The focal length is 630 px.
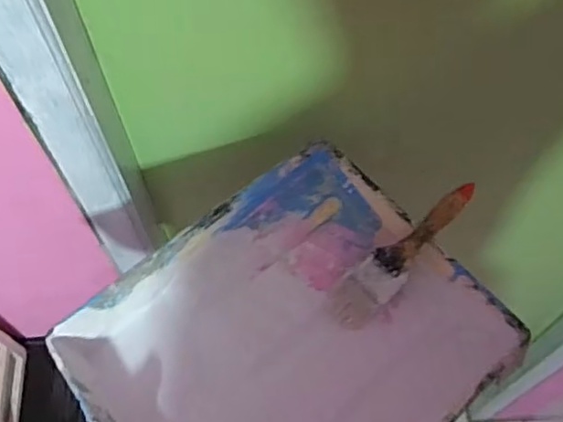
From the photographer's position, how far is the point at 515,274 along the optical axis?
146.6 cm

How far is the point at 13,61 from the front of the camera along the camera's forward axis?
1.674ft

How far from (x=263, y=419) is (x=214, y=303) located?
118 millimetres

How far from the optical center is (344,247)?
25.09 inches

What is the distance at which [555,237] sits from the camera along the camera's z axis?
1333mm

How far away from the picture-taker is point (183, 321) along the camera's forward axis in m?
0.618

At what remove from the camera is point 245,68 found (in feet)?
2.362

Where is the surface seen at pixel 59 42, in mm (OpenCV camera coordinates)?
(-177, -135, 508)

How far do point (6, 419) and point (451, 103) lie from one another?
32.64 inches

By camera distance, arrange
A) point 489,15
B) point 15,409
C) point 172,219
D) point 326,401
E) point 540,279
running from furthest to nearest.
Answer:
point 540,279
point 15,409
point 172,219
point 489,15
point 326,401

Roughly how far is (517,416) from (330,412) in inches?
79.20

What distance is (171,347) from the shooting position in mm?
613

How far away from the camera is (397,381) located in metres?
0.576

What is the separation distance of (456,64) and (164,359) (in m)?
0.483

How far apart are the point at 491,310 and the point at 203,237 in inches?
11.26

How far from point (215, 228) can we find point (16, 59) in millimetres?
238

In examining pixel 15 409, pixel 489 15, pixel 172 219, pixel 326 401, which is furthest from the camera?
pixel 15 409

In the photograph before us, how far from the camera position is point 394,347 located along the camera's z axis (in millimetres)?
595

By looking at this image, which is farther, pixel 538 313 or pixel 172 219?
pixel 538 313

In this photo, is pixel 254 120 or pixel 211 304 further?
pixel 254 120

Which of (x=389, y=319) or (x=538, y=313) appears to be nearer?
(x=389, y=319)

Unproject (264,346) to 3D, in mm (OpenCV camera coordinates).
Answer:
(-16, 129, 601)

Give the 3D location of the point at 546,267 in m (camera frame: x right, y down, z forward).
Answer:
(0.581, 0.124, 1.384)
